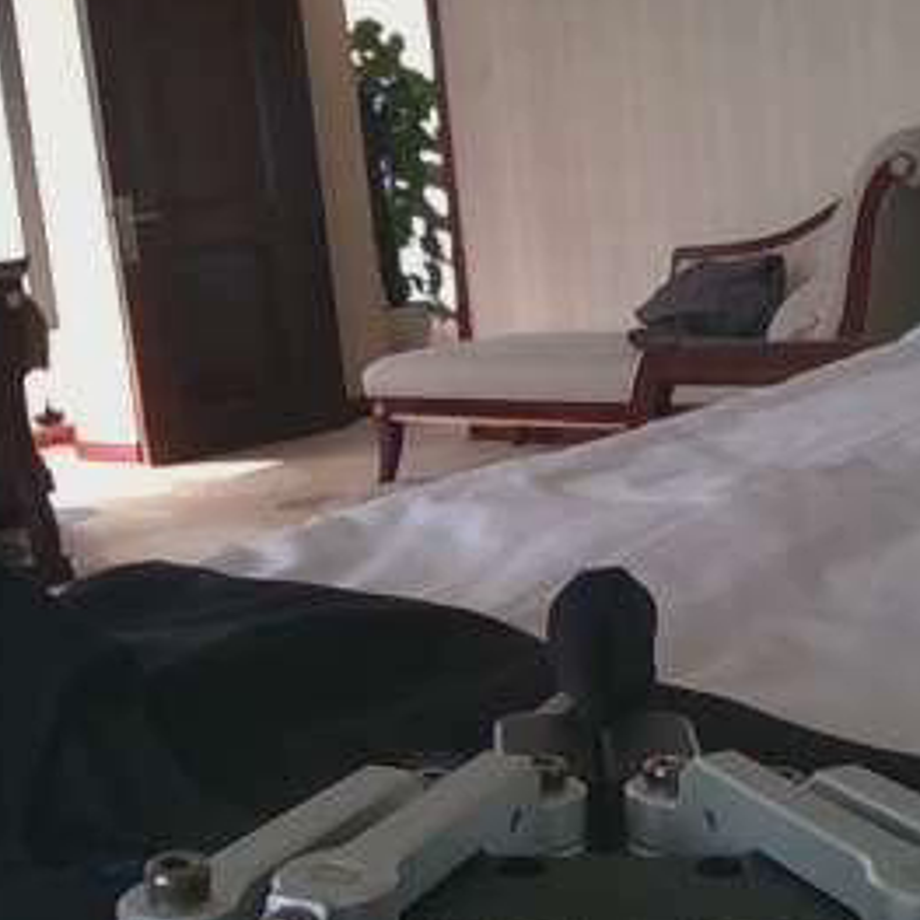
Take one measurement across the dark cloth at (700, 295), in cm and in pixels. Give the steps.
Physical span ~ 36.0 cm
Endpoints: (652, 295), (781, 295)
Span in pixels = 781 - 652 = 129 px
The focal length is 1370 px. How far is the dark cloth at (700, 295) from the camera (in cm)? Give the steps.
Depth = focal length * physical span / span in pixels = 1370 * 36.0 / 129 = 382.3 cm
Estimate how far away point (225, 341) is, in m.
5.28
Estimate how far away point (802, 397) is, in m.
1.17
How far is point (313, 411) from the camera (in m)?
5.55
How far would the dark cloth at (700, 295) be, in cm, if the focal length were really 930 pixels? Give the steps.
Depth = focal length * physical span / span in pixels = 930 * 36.0 / 129 = 259.5 cm
